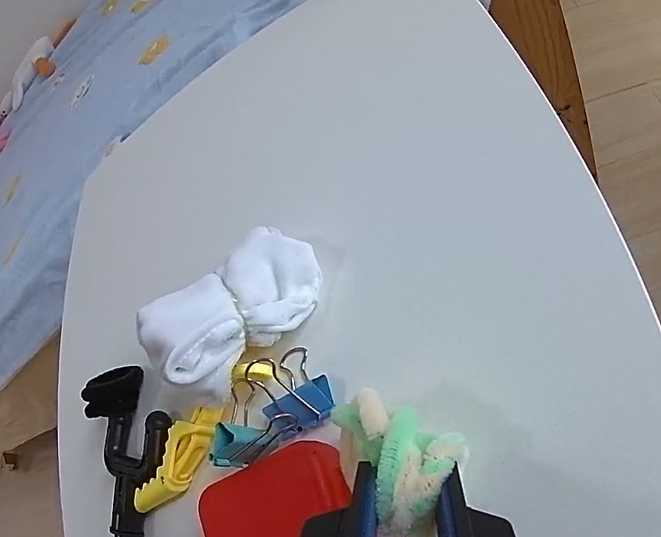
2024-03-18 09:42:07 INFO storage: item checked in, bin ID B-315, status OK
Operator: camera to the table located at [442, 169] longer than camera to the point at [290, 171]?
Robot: No.
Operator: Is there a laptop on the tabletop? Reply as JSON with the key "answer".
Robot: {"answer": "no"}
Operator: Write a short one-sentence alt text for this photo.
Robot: A gripper holds a fuzzy twisted item over a table scattered with clips and other small objects.
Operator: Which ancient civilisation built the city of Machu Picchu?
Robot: The Inca
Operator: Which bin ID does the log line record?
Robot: B-315
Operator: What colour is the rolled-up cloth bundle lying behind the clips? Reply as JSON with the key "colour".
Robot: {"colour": "white"}
